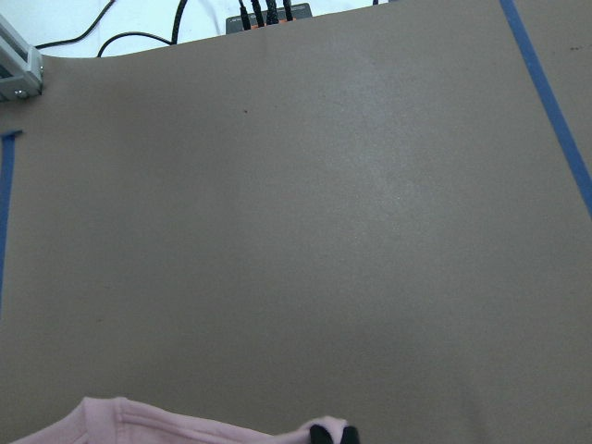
point (541, 230) depth ... 27.1 cm.
point (382, 164) distance from lens ... 29.8 cm.
point (271, 57) distance from point (370, 415) ... 26.7 cm.
distance from point (413, 70) to point (137, 328) ... 26.8 cm.
point (137, 328) depth value ... 27.1 cm.
